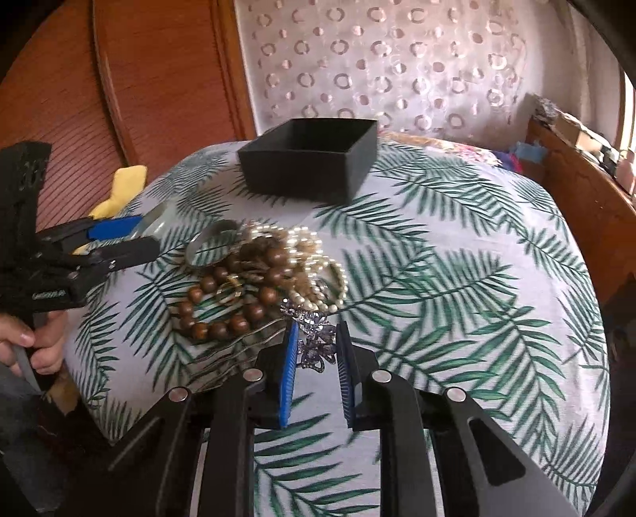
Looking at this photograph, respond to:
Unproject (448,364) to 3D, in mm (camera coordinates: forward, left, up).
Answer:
(122, -78, -57)

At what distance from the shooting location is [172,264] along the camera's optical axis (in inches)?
8.28

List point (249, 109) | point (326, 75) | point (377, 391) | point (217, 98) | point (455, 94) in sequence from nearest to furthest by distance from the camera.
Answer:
point (377, 391), point (217, 98), point (455, 94), point (326, 75), point (249, 109)

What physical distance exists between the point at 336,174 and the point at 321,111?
207.3cm

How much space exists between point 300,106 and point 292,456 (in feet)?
7.658

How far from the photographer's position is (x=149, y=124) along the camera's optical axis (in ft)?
2.268

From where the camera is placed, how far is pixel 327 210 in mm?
234

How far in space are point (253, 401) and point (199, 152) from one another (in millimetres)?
540

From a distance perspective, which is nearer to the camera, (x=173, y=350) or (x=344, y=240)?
(x=173, y=350)

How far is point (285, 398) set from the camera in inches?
2.83

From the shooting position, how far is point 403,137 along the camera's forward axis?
114.8 cm

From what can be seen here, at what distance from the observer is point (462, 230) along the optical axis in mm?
195

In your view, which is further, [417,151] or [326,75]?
[326,75]

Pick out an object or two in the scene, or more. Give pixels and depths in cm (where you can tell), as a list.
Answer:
- bangle [159,221]
- open black box [294,175]: 22.9 cm
- yellow soft toy [119,187]: 48.1 cm
- purple flower hairpin [314,350]: 12.3 cm

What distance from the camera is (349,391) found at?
7.4 cm

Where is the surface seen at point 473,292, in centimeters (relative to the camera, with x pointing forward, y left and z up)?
(15.2, -11.4, -1.8)

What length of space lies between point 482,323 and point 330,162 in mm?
178

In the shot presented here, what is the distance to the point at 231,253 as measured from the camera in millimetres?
185
